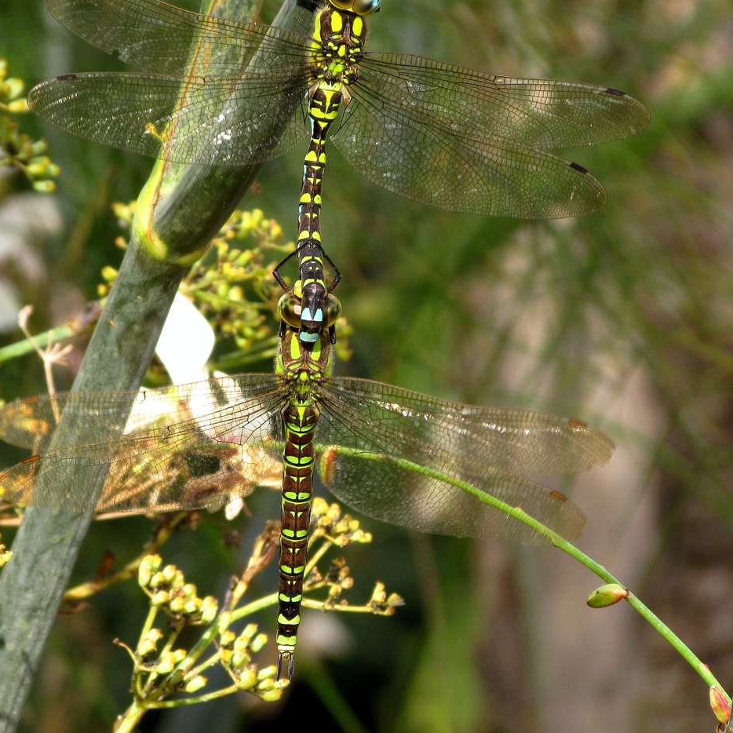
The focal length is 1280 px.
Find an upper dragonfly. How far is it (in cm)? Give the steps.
Pixel: (377, 93)
Edge pixels: (54, 16), (643, 127)
Apparent size = √((643 - 54)² + (127 - 16)²) = 599 px
Real size ≈ 10.3 cm
Distance = focal length × real size / apparent size = 1280 × 10.3 / 599 = 22.0 cm
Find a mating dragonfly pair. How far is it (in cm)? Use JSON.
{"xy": [305, 402], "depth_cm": 21.5}
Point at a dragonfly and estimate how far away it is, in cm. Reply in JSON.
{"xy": [299, 439], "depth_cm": 21.3}
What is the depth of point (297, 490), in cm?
20.5
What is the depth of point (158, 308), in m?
0.16
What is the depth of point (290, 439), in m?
0.21
